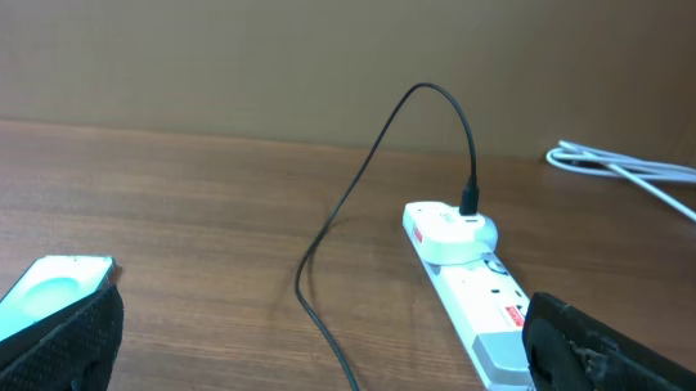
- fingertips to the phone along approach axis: 19.3 cm
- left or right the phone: left
